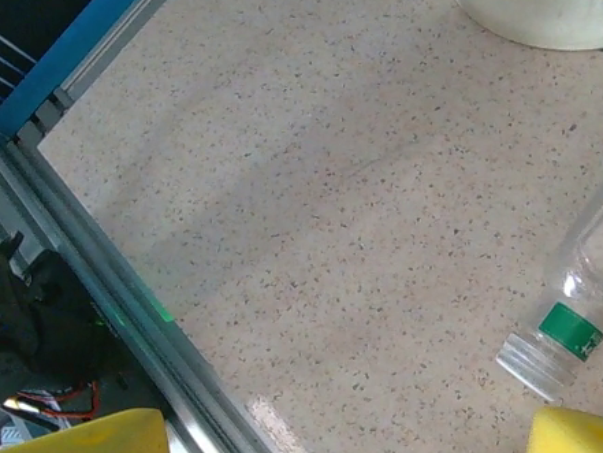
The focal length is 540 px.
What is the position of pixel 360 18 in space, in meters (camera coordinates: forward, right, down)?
(0.446, 0.049, -0.173)

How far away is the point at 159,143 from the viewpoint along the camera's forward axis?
0.490 meters

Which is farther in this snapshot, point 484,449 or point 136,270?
point 136,270

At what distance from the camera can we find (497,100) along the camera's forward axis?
37.7 cm

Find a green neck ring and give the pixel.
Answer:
[572,330]

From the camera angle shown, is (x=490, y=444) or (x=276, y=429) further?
(x=276, y=429)

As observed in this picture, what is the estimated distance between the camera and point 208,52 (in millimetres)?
501

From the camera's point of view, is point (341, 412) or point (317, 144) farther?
point (317, 144)

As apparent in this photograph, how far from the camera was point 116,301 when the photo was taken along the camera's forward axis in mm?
457

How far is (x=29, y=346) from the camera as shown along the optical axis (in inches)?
14.01

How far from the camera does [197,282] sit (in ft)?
1.405

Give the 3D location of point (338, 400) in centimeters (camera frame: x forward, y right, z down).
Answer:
(35.6, 2.5, 11.7)

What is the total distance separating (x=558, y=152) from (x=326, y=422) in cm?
23.9

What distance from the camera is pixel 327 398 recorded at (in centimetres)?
35.9

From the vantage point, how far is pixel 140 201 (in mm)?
477

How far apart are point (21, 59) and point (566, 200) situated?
0.569m

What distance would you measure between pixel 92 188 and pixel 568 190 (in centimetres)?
40.1

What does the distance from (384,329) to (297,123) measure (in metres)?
0.182
